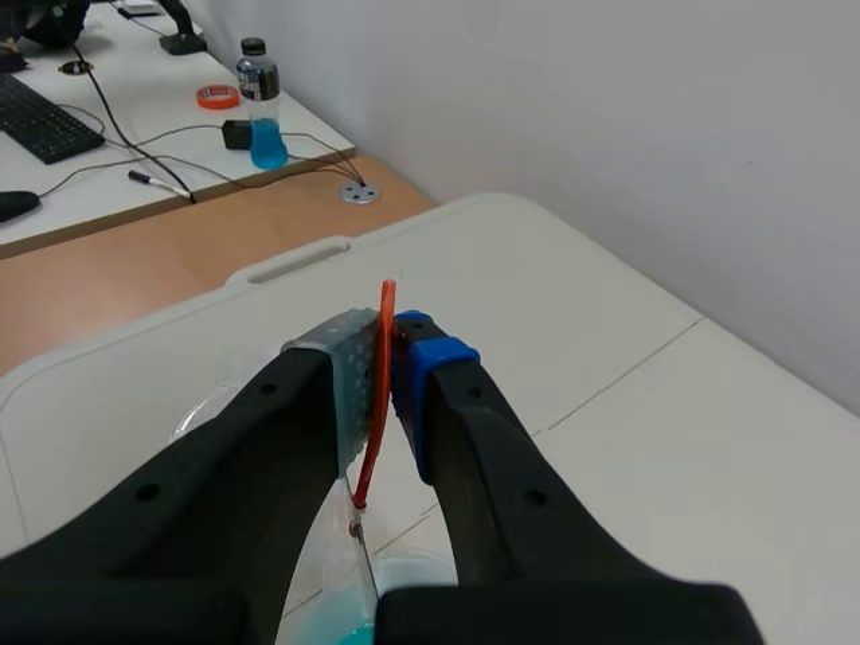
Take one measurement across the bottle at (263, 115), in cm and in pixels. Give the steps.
Real size: about 22.1 cm
Edges: (253, 38), (270, 168)
Size in pixels = sqrt((270 - 253)^2 + (168 - 38)^2) = 131 px
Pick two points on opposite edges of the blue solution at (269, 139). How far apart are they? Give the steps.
Real size: about 8.9 cm
Edges: (269, 118), (269, 168)
Size in pixels = 168 - 118 = 50 px
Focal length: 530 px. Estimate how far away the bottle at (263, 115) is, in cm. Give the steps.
Depth = focal length * real size / size in pixels = 530 * 22.1 / 131 = 89.4 cm
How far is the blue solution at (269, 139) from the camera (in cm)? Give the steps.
Depth = focal length * real size / size in pixels = 530 * 8.9 / 50 = 94.3 cm
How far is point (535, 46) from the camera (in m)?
0.67
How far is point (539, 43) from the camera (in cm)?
66.0
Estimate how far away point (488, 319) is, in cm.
46.5
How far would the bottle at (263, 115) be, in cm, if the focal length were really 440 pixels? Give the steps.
Depth = focal length * real size / size in pixels = 440 * 22.1 / 131 = 74.2 cm
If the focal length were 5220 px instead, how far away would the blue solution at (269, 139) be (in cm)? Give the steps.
Depth = focal length * real size / size in pixels = 5220 * 8.9 / 50 = 929.2 cm
